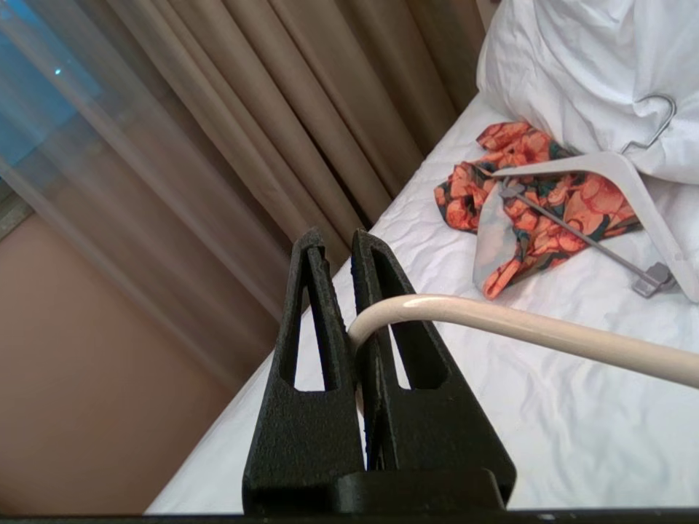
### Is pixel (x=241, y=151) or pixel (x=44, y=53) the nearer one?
Between pixel (x=241, y=151) and pixel (x=44, y=53), the one more in the foreground is pixel (x=44, y=53).

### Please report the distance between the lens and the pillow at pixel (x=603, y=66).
The pillow at pixel (x=603, y=66) lies at roughly 779 millimeters from the camera.

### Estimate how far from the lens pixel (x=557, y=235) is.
Seen from the camera, pixel (x=557, y=235) lies at a depth of 805 millimeters.

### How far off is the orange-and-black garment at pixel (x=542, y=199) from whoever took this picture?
Relative to the camera, the orange-and-black garment at pixel (x=542, y=199) sits at a depth of 864 millimeters.

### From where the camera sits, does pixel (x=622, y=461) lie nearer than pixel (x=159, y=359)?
Yep

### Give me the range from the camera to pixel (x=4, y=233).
In camera coordinates, pixel (x=4, y=233) has a depth of 1182 millimeters.

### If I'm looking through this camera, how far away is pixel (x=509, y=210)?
The distance between the lens and pixel (x=509, y=210) is 886 millimeters.

